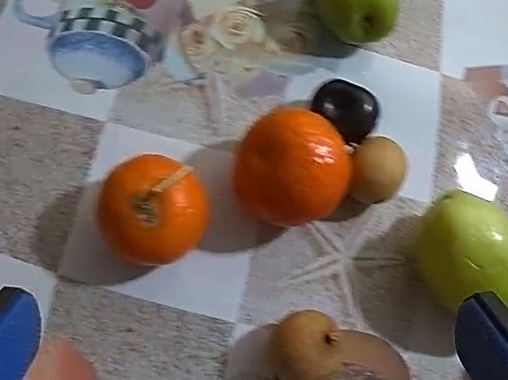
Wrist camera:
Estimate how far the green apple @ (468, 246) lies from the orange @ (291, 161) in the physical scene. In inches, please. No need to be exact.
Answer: Approximately 3 in.
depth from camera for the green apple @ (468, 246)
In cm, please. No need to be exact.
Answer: Close to 15 cm.
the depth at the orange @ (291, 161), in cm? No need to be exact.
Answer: Estimated at 16 cm.
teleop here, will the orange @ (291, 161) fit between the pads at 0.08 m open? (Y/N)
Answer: Y
